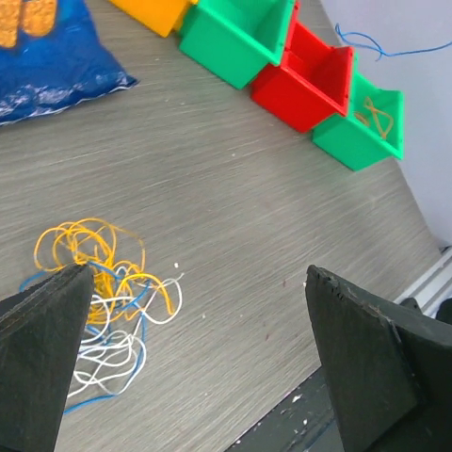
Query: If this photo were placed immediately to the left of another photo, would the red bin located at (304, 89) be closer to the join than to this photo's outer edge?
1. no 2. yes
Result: 2. yes
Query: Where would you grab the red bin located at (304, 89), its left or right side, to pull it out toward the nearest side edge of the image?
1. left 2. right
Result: 2. right
